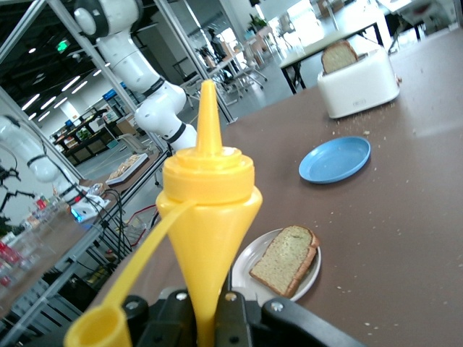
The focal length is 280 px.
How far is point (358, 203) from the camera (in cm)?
61.5
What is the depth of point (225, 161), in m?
0.11
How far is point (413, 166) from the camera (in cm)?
61.9
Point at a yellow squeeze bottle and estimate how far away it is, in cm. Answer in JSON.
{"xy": [211, 175], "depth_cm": 10.6}
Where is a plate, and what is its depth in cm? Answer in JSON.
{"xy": [336, 159], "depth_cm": 78.8}
